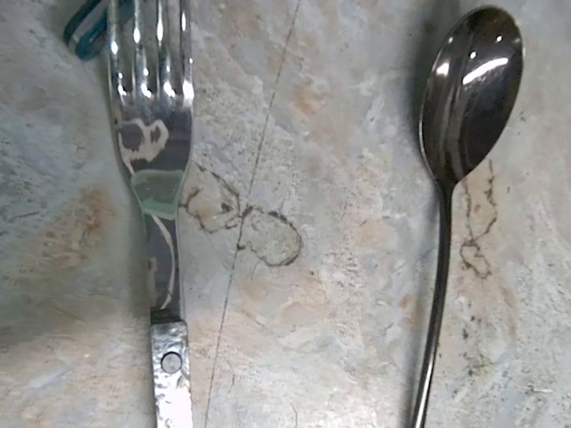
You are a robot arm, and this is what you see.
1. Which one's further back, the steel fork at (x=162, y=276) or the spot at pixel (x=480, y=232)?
the spot at pixel (x=480, y=232)
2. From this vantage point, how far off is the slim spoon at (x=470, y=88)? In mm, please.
176 millimeters
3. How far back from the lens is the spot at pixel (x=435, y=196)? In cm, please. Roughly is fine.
20 centimeters
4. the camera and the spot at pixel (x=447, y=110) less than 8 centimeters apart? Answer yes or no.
no
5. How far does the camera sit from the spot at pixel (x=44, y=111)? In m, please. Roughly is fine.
0.15 meters
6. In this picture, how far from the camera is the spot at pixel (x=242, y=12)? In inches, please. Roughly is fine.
7 inches
